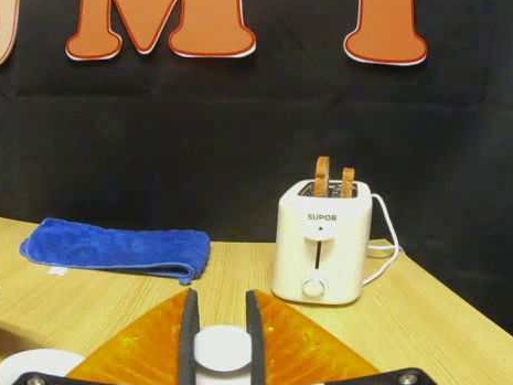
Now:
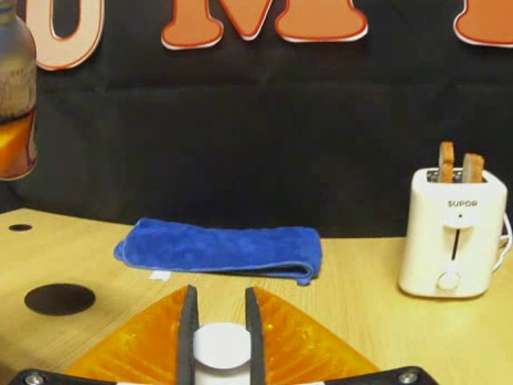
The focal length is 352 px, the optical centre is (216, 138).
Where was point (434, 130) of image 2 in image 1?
[319, 144]
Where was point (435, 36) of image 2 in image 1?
[324, 54]
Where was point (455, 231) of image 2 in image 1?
[316, 242]
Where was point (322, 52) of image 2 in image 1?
[212, 67]
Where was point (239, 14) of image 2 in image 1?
[137, 29]
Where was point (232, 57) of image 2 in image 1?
[129, 69]
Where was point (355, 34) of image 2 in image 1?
[243, 51]
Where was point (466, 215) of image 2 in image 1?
[326, 228]
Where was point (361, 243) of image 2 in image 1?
[249, 247]
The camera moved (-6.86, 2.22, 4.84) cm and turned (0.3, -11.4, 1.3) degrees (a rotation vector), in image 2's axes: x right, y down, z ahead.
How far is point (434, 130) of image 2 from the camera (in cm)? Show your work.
In image 1: (319, 144)
Lens distortion: too large to triangulate
Depth by eye ≈ 50.8 cm
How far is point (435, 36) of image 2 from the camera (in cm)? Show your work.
In image 1: (324, 54)
Lens distortion: too large to triangulate
Depth by eye ≈ 47.4 cm
